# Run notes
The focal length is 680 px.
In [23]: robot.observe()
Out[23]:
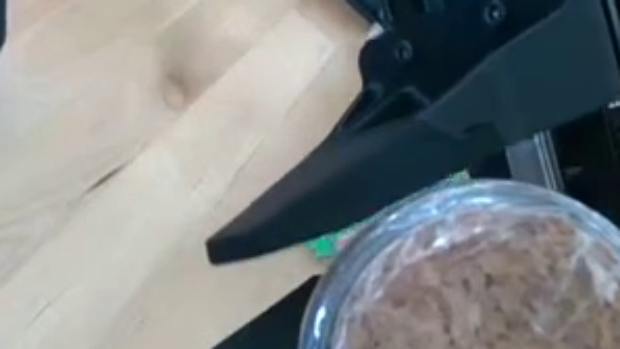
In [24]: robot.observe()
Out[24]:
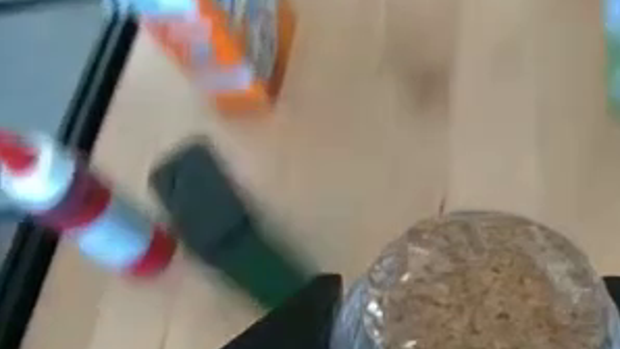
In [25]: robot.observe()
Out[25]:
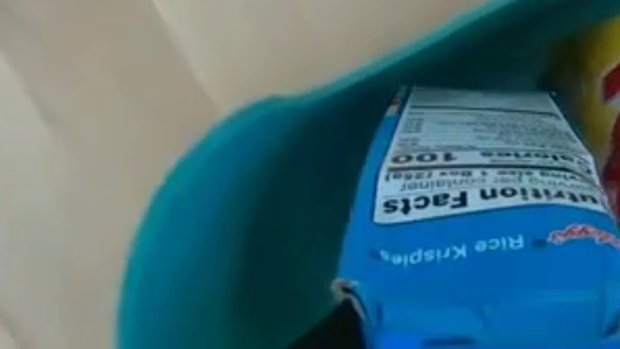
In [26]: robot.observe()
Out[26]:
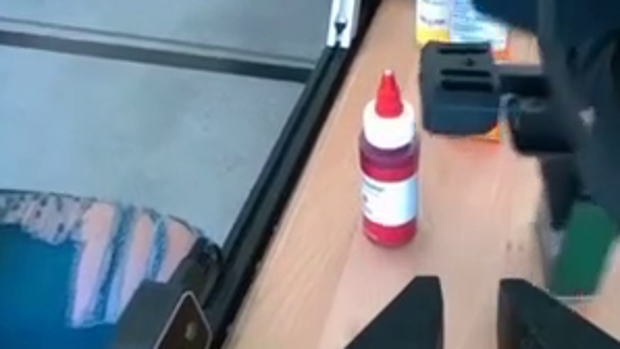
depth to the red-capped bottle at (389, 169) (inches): 14.7
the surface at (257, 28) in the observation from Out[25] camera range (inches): 8.9
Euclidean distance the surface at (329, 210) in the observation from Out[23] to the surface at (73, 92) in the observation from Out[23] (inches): 12.8
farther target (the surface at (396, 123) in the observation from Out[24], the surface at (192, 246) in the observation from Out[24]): surface at (396, 123) in the observation from Out[24]
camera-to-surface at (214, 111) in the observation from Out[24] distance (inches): 17.1
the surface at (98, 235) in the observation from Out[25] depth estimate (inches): 9.2
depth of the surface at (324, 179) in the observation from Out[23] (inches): 4.3
